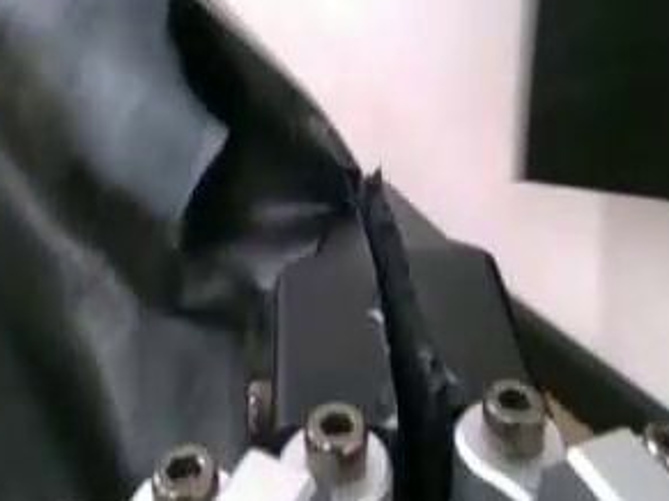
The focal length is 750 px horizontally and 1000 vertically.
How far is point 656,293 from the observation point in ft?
1.639

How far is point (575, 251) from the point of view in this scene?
21.20 inches

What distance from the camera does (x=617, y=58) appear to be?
0.371m

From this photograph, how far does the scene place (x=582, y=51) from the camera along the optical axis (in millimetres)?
376

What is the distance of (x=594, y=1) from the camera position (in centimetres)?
35.9

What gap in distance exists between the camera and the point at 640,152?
0.397 metres
